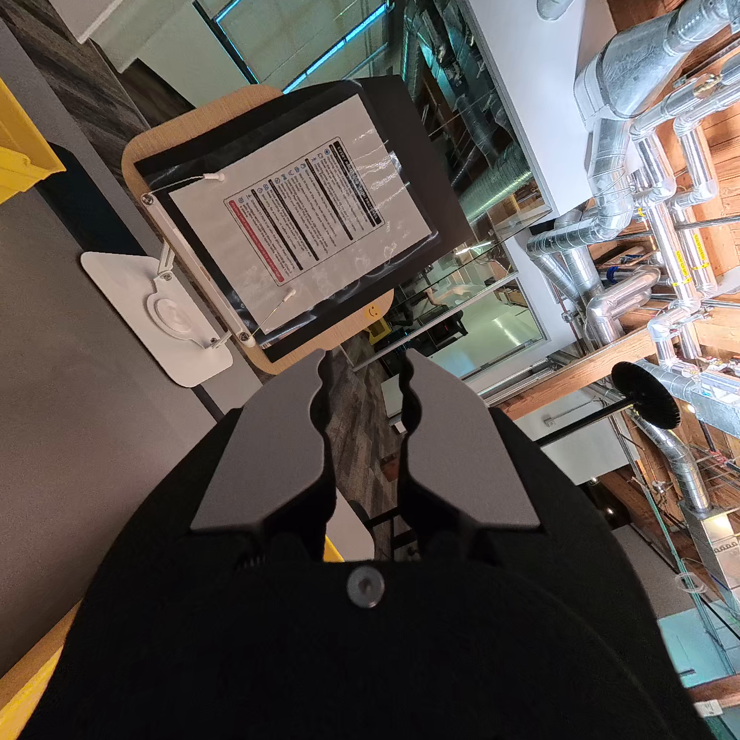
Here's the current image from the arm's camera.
[request] Could you check if the point at [198, 499] is closer to the camera than 0.15 m? True or false?
[reply] True
[request] So how far away from us is the point at [658, 41] in this picture? Reply in plain English.
[reply] Its depth is about 1.62 m.
[request] the depth at the point at [733, 685]? Reply in plain English.
[reply] Roughly 3.78 m from the viewpoint.
